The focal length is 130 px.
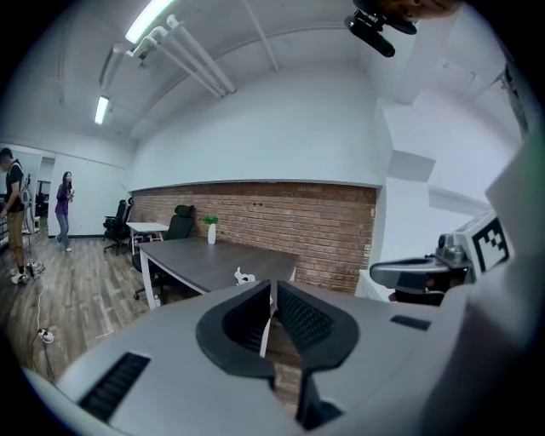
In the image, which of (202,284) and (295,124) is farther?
(295,124)

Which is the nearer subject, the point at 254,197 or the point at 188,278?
the point at 188,278

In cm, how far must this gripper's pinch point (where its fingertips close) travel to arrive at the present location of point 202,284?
57.2

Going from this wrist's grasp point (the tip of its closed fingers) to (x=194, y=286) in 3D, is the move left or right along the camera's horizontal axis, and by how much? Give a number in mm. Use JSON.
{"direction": "left", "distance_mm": 378}

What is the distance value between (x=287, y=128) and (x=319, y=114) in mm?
344

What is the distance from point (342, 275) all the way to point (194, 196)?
6.588 ft

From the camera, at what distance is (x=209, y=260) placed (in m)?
0.795

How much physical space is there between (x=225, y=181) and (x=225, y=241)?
0.665m

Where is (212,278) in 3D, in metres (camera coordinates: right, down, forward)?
(-0.301, 0.306, 0.572)

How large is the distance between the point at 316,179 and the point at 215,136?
1352 mm

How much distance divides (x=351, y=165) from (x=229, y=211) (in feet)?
4.226

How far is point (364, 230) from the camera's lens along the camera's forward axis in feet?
3.227

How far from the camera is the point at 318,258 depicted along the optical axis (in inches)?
43.38

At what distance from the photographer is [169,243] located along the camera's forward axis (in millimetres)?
962

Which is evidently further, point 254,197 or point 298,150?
point 254,197

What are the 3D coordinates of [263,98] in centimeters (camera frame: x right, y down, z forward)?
(-11.1, -141.2, 119.6)

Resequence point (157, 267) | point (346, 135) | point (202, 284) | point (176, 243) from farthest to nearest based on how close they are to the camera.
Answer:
1. point (157, 267)
2. point (176, 243)
3. point (346, 135)
4. point (202, 284)

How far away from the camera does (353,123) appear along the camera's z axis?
897 mm

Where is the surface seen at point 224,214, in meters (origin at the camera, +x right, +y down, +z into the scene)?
(-0.563, -0.040, 1.439)

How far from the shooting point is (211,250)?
998 millimetres

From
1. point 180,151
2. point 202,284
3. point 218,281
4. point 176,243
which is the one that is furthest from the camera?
point 180,151

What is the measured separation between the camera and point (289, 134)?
1.083 m

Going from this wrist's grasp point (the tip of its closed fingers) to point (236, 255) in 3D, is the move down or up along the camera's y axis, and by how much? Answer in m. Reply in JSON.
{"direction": "down", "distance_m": 0.246}

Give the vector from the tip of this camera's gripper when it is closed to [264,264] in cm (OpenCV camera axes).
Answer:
(-6.7, 27.3, 75.3)

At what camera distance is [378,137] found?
819 millimetres

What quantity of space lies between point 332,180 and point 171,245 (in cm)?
146.5

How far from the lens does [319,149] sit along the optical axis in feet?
3.269
